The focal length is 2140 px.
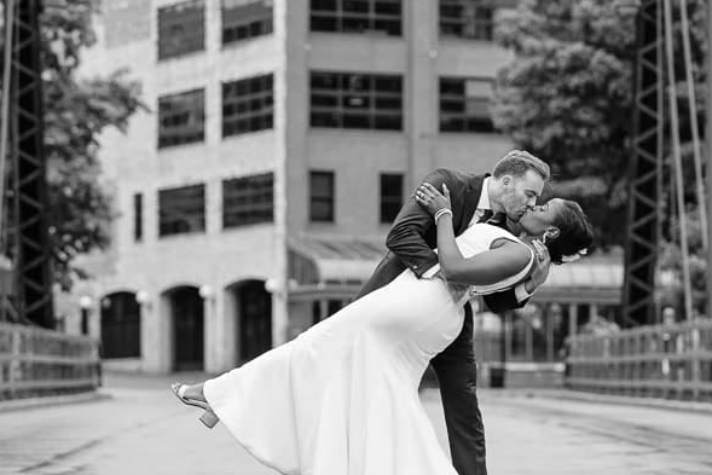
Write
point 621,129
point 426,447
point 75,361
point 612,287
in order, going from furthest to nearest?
point 612,287 > point 621,129 > point 75,361 > point 426,447

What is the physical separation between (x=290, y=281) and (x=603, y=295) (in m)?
9.63

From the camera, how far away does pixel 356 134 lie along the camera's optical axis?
66.2 meters

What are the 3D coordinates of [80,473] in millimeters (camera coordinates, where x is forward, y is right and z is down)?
(14213, -1824, 1560)

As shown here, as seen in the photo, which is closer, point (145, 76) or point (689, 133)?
point (689, 133)

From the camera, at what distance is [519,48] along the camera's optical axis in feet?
156

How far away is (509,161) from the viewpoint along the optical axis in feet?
28.6

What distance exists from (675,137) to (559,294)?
3117 cm

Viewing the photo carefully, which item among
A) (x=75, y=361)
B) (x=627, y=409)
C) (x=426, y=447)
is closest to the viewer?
(x=426, y=447)

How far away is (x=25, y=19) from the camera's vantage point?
117 ft

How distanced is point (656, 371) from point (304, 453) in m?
26.0

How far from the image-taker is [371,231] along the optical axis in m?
66.3

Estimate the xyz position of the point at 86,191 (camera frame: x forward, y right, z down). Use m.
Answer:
(44.40, -5.59, -0.95)

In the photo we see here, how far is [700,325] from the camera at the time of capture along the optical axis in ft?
97.3

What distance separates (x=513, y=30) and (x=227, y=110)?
72.4 feet

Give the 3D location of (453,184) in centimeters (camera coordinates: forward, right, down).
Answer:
(887, 41, -22)

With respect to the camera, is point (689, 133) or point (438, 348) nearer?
point (438, 348)

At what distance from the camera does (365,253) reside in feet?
210

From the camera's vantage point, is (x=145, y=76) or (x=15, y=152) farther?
(x=145, y=76)

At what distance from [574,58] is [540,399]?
8.37 metres

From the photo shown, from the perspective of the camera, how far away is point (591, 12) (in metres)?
45.8

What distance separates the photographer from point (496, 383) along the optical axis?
55.4 meters

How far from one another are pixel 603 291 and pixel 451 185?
57221mm
